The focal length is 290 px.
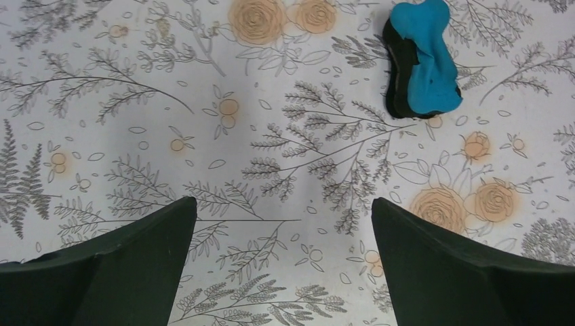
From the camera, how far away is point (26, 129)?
0.19 meters

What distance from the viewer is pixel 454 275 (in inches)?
2.99

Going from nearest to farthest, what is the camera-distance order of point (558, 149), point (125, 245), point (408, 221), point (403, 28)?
point (125, 245) < point (408, 221) < point (403, 28) < point (558, 149)

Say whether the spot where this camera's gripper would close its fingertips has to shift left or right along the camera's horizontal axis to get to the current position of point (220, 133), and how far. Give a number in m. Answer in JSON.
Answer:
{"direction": "left", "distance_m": 0.042}

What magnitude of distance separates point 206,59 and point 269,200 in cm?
10.3

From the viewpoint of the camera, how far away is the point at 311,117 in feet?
0.64

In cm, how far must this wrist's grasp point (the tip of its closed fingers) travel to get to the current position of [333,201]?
5.2

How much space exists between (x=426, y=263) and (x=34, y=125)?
0.24 meters

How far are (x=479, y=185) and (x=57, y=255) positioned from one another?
0.22 m

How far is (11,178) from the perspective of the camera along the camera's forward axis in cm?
18.6

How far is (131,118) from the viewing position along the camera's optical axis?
0.19 m

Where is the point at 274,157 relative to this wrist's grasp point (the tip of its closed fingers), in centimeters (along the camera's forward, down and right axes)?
(4.2, -2.4, -0.6)

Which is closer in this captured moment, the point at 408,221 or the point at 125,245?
the point at 125,245

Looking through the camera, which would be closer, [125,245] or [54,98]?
[125,245]

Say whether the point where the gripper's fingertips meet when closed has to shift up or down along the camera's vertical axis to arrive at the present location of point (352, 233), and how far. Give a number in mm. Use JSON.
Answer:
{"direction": "down", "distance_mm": 24}

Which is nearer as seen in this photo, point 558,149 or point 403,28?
point 403,28

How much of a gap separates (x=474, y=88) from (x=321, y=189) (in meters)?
0.13

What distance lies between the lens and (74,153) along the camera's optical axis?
0.19 meters

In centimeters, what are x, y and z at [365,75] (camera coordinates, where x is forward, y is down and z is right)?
(19.7, -6.0, 5.2)

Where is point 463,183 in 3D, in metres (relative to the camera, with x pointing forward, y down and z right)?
(0.193, 0.012, 0.116)

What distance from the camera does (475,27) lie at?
0.20 meters

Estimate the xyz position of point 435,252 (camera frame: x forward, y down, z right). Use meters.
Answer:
(0.086, 0.026, 0.043)

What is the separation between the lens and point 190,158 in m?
0.19

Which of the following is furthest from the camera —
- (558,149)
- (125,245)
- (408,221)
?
(558,149)

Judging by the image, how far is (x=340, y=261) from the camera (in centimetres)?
18.7

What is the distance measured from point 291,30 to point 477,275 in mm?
180

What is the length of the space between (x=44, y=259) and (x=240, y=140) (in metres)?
0.13
